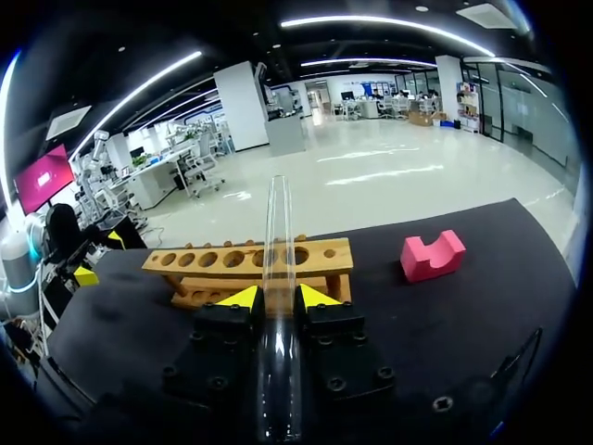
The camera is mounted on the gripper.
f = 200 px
- Is the camera more than 2 metres away from pixel x=385, y=221?
A: No
B: Yes
- A
- Looking at this photo, what's the depth of pixel x=279, y=64?
A: 14.49 metres
B: 2.28 metres
C: 4.22 metres
D: 7.82 metres
- C
- Which sits in front relative to the camera, pixel x=380, y=108 or pixel x=426, y=104?
A: pixel x=380, y=108
B: pixel x=426, y=104
- B
- distance from camera to pixel x=314, y=133?
A: 0.85 metres
B: 4.62 metres
C: 1.50 metres
D: 2.63 metres
- B
